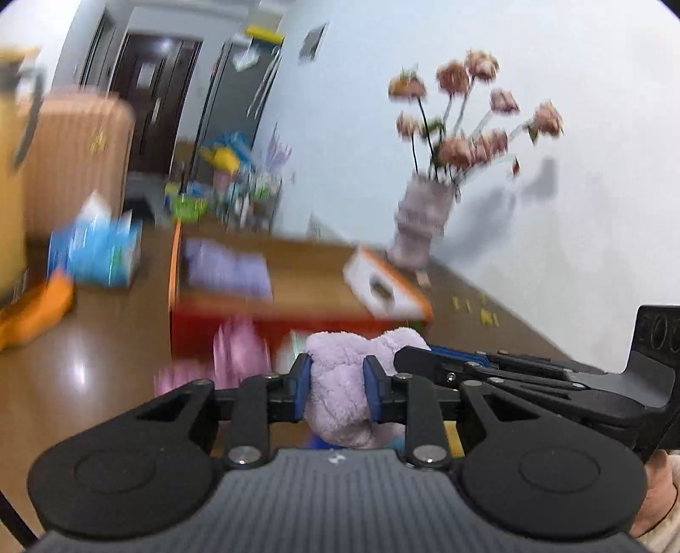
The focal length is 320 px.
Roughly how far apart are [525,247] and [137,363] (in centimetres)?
84.8

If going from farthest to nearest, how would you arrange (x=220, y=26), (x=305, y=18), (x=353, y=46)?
(x=220, y=26)
(x=305, y=18)
(x=353, y=46)

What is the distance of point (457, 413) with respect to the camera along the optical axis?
9.1cm

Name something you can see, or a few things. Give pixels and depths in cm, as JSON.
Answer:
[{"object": "desk", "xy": [85, 374], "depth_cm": 21.7}]

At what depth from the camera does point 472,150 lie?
54.3 centimetres

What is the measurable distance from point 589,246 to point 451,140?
41.7 centimetres

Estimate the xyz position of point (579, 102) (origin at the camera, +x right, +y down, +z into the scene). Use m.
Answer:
(0.622, -0.468, 0.537)

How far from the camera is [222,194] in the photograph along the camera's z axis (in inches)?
96.80

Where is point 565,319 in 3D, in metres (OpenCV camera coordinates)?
(0.550, 0.087, 0.624)

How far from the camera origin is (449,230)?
3.115ft

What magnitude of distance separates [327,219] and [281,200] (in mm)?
668

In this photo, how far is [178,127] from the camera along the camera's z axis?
3.64 m

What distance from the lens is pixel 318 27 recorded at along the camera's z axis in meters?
1.79

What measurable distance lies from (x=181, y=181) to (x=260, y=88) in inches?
52.81

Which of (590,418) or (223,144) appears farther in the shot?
(223,144)

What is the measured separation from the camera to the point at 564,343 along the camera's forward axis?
623mm

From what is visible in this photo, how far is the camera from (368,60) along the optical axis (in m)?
1.31

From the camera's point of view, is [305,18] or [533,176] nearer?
[533,176]
